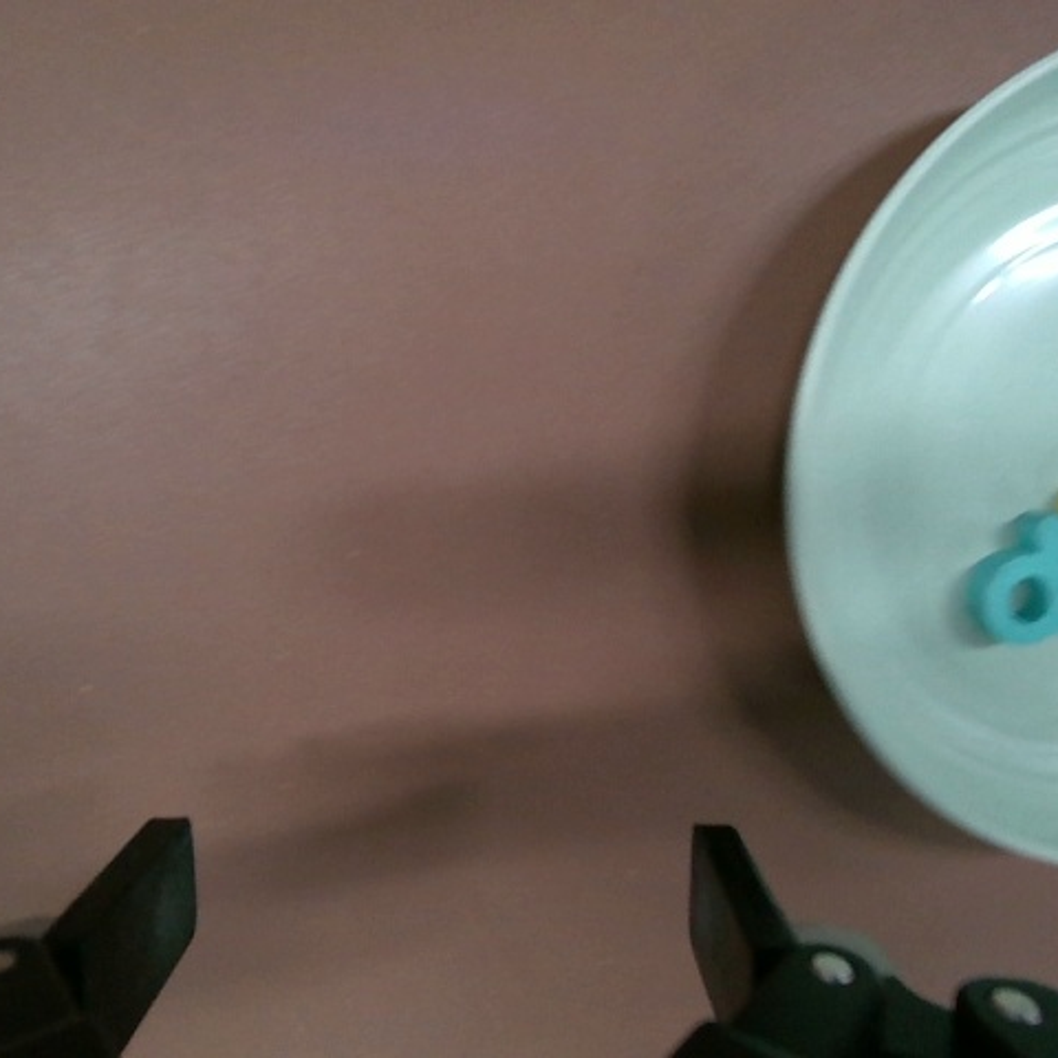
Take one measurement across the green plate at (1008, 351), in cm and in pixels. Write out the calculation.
Actual size ~ 17.0 cm
Edges: (996, 93), (996, 840)
Size in the image = 840 - 93 = 747 px
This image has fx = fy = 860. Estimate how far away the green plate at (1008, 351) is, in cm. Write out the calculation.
Distance from the camera = focal length * actual size / size in the image = 860 * 17.0 / 747 = 19.6 cm
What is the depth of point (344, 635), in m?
0.210
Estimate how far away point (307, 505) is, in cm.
20.5
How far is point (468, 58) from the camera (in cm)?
19.4
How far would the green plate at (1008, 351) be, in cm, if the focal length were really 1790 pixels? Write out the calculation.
Distance from the camera = focal length * actual size / size in the image = 1790 * 17.0 / 747 = 40.7 cm
